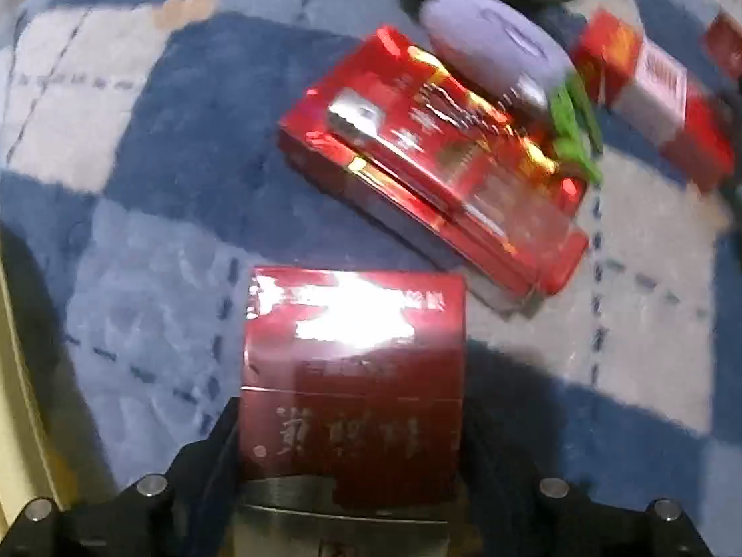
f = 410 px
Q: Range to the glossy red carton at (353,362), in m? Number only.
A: 0.093
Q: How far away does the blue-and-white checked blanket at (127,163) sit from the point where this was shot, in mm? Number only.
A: 131
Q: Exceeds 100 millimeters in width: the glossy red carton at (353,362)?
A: no
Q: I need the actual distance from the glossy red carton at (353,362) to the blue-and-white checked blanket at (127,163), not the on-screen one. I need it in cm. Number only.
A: 11.3
